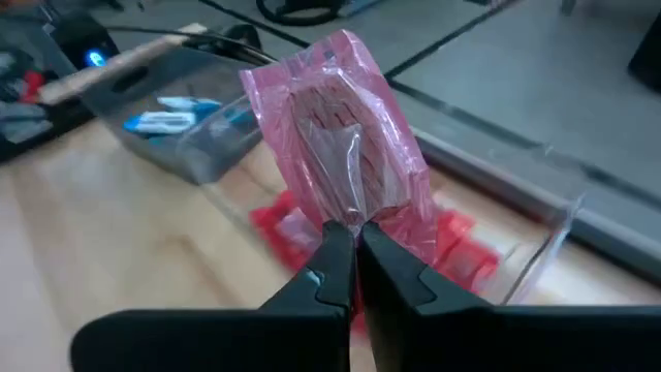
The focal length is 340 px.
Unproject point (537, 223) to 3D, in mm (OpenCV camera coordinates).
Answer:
(185, 35, 297)

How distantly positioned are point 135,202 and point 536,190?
1.354ft

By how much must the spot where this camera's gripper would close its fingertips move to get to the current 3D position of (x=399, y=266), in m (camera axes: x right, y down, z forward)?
(0.005, 0.000, -0.034)

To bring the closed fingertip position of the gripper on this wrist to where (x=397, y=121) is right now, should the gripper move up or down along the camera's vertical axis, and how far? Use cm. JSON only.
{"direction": "up", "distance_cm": 4.3}

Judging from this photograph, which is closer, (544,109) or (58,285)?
(58,285)

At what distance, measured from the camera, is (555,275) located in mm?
267

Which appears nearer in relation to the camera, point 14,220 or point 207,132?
point 207,132

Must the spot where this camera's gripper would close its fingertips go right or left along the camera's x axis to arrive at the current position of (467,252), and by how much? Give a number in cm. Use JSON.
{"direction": "right", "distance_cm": 10.2}

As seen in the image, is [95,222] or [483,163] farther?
[95,222]

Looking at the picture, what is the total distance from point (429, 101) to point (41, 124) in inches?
66.13

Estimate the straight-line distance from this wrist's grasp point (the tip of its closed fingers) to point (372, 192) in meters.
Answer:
0.020

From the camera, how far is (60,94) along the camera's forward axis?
1.705 ft

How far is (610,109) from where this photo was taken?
1.596 m

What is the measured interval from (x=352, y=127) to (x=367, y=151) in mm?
11

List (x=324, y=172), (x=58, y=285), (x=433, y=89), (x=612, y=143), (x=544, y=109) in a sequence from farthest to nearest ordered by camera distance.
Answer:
(x=433, y=89)
(x=544, y=109)
(x=612, y=143)
(x=58, y=285)
(x=324, y=172)

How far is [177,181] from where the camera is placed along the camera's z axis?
0.392 metres

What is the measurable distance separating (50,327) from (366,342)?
272mm

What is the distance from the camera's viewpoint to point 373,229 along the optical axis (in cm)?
9.9

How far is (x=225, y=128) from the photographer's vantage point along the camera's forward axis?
0.354 m

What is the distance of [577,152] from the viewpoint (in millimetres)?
1456

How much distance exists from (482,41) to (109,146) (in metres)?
2.295

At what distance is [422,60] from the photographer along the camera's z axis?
2093 millimetres

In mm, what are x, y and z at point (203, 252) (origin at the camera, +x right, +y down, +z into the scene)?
(-120, 65, 322)

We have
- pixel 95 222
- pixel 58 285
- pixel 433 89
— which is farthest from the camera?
pixel 433 89

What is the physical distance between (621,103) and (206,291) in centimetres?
206.9

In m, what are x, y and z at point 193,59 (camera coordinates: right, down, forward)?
(-0.190, -0.175, 0.469)

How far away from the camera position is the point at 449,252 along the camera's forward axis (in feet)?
0.902
